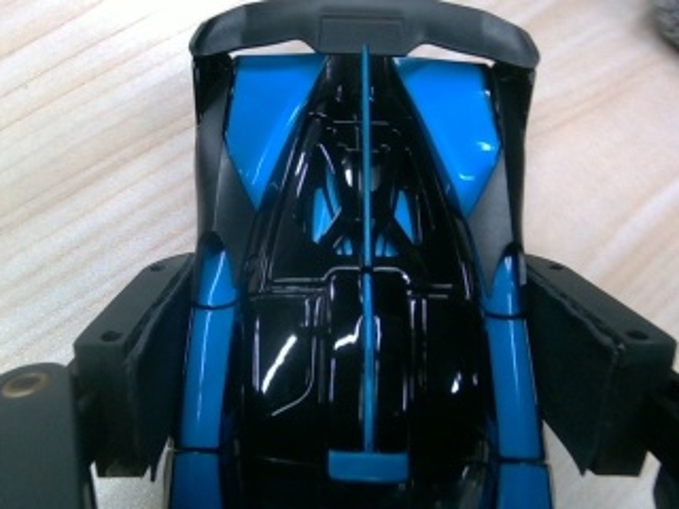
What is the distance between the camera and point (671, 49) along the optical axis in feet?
0.458

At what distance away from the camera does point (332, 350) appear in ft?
0.241

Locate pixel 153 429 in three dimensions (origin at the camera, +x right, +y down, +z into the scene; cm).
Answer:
(-2.7, 2.6, 6.5)

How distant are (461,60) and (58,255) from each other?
10.0 cm

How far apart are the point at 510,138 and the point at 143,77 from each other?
0.320 ft

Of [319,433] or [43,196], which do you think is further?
[43,196]

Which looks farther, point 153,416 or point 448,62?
point 448,62

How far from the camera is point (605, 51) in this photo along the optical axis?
0.138 m

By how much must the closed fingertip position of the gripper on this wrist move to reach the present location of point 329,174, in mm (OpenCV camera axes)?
(-4, -20, -32)

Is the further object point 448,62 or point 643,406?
point 448,62

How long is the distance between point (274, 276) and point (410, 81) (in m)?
0.043

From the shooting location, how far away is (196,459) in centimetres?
6.8

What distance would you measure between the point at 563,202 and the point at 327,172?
71 millimetres

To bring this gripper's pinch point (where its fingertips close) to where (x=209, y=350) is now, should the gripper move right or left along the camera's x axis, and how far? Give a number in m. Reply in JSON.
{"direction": "left", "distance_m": 0.023}

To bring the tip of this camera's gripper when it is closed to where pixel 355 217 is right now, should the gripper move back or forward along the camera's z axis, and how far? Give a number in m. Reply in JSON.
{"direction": "back", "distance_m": 0.034}

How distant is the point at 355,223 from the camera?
0.079m

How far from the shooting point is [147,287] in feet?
0.239

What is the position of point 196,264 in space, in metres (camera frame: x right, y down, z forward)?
(-0.025, 0.002, 0.078)

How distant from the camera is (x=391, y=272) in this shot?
0.077 m

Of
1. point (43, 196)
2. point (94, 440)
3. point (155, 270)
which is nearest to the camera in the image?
point (94, 440)

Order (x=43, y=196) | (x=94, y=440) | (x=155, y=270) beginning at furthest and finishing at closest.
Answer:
(x=43, y=196)
(x=155, y=270)
(x=94, y=440)

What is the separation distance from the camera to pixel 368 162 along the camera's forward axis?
0.264 feet

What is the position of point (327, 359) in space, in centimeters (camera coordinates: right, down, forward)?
(-0.2, 1.7, 7.3)

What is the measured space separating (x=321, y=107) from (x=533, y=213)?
66mm

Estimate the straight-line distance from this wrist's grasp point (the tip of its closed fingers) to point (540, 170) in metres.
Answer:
0.059

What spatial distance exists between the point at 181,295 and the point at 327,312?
0.024 m

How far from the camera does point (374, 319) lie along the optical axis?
0.245 ft
